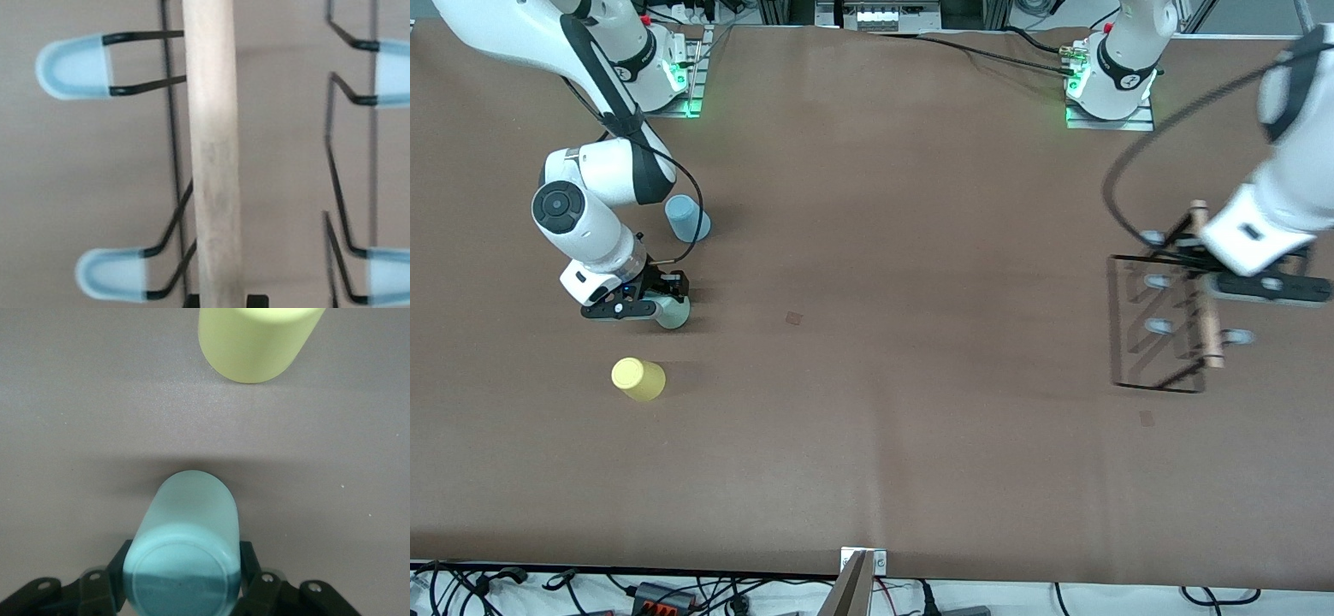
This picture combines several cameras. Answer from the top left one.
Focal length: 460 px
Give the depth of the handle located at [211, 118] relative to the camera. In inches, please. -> 5.0 in
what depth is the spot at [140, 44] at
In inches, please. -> 18.8 in
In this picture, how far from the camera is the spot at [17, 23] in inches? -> 19.7 in
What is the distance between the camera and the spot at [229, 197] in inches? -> 5.2 in
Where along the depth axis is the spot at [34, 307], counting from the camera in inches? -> 21.9 in
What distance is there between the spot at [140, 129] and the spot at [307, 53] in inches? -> 7.5 in
